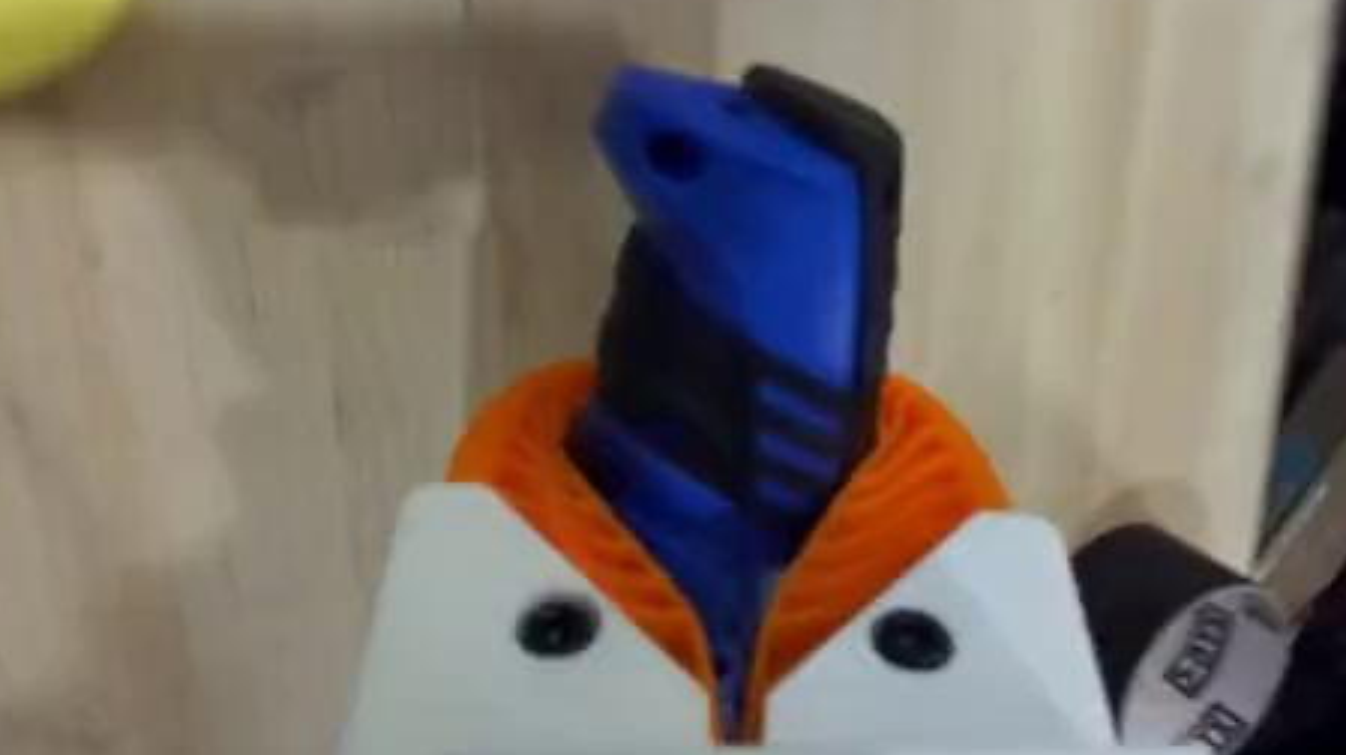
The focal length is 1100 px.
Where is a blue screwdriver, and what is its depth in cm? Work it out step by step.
Location: (729, 322)
Opposite edges: (591, 390), (875, 412)
Size in pixels = √((875 - 591)² + (412 - 390)²) = 285 px
Physical size ≈ 4.2 cm
Depth = focal length · physical size / size in pixels = 1100 · 4.2 / 285 = 16.2 cm
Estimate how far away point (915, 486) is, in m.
0.16
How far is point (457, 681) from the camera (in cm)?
12.5
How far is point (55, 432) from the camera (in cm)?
26.3
